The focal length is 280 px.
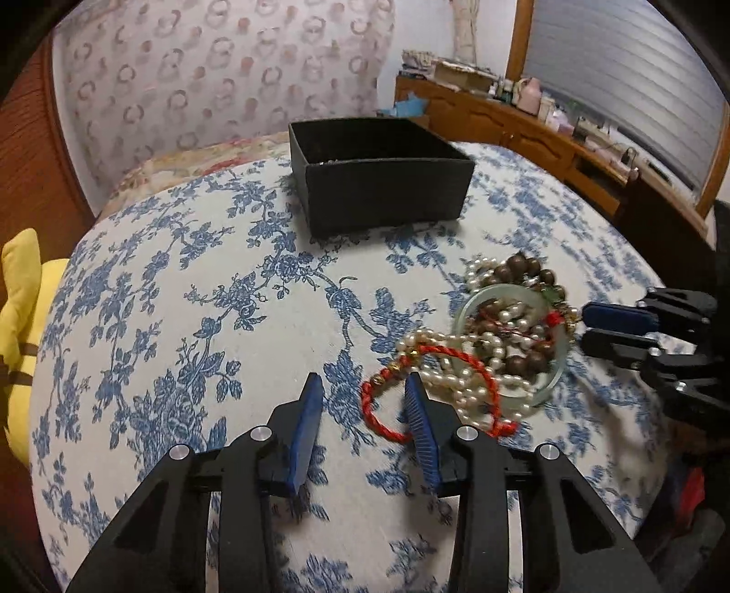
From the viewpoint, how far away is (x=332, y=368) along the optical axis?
13.7 centimetres

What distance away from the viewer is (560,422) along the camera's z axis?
120 mm

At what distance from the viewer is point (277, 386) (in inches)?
5.08

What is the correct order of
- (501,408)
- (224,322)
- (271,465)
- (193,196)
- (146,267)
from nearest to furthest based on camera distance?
(271,465)
(501,408)
(224,322)
(146,267)
(193,196)

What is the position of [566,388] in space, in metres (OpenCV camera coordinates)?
(0.122, 0.047, 0.133)

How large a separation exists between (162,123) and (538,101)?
2346mm

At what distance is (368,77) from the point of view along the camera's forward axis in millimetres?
1560

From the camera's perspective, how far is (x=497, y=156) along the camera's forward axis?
368 millimetres

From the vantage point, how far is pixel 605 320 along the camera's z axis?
4.91 inches

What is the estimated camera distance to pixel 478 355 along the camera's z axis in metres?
0.137

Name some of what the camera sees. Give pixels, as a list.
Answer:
- red cord bracelet [450, 365]

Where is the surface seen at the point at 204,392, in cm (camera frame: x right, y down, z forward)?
(-8.2, 4.2, 12.2)

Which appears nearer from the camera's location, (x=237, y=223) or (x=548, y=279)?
(x=548, y=279)

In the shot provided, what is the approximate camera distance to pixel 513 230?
0.228 metres

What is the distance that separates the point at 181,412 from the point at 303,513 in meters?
0.078

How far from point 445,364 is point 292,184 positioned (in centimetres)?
22.0

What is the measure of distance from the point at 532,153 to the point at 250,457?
1574mm

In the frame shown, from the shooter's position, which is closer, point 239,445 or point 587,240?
point 239,445
